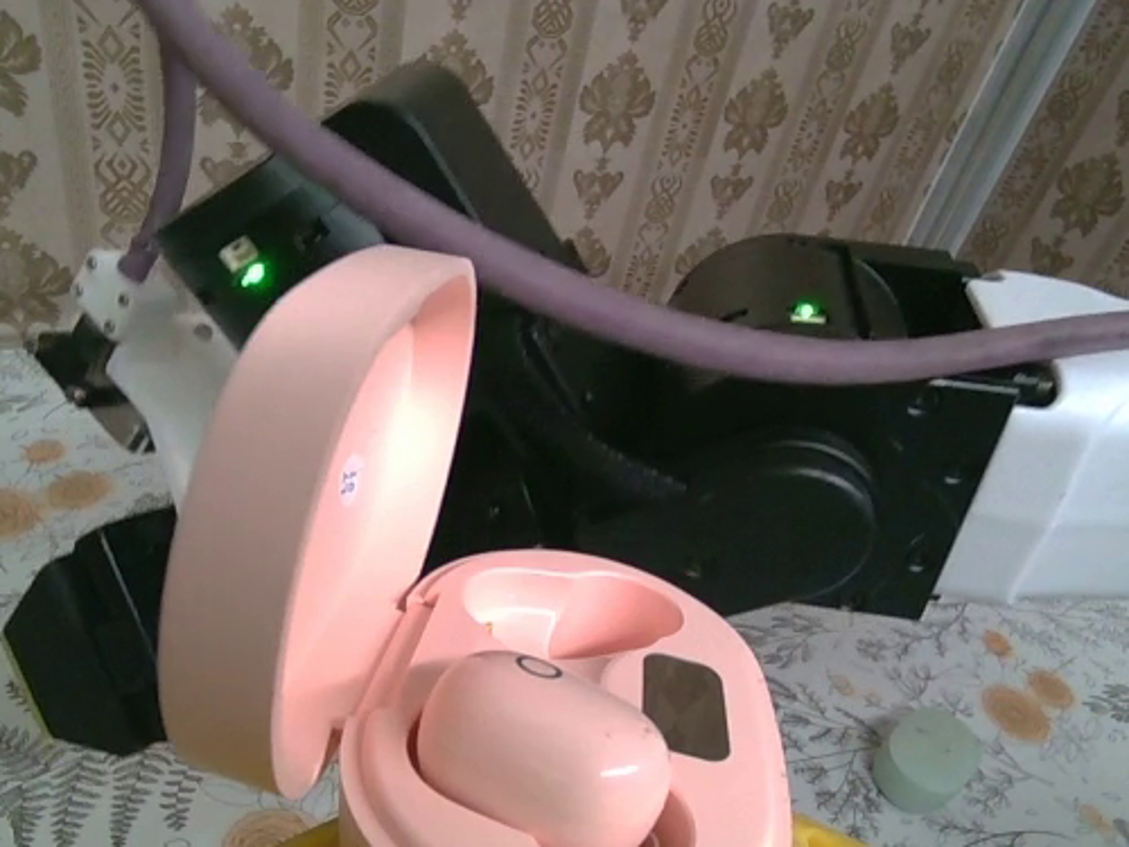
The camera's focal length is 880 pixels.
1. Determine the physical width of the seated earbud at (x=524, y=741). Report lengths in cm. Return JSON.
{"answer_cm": 1.3}
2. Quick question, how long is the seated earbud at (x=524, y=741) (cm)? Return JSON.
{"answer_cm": 2.0}
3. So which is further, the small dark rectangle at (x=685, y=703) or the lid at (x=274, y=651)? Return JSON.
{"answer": "small dark rectangle"}
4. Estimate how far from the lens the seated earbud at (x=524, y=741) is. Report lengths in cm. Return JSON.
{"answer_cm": 6.7}
